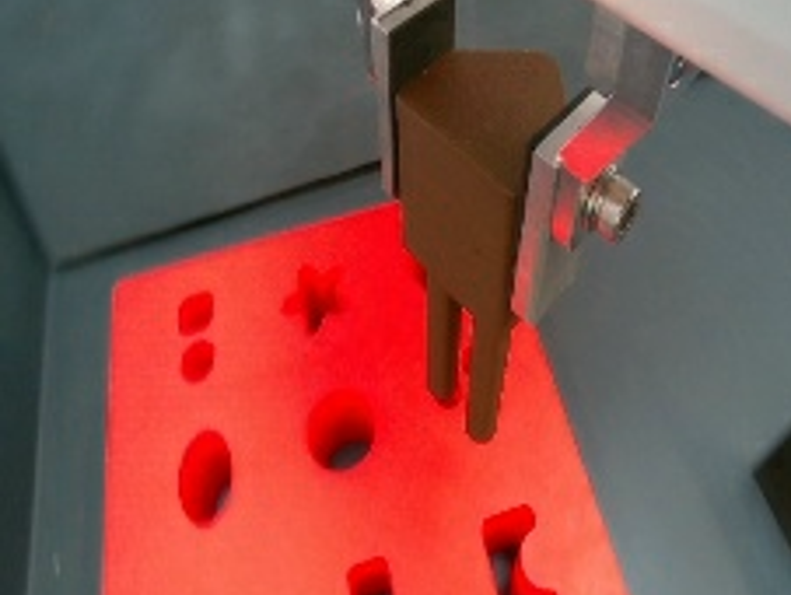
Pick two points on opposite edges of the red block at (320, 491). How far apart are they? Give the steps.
True span ≈ 23.9 cm
Edge pixels: (106, 491), (589, 491)
Apparent span = 589 - 106 = 483 px
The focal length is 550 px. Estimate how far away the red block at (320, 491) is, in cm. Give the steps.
Distance from the camera = focal length · true span / apparent span = 550 · 23.9 / 483 = 27.2 cm
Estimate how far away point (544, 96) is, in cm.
13.4
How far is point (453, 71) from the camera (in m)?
0.137
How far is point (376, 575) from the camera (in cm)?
26.9
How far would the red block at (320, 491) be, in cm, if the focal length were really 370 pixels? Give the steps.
Distance from the camera = focal length · true span / apparent span = 370 · 23.9 / 483 = 18.3 cm
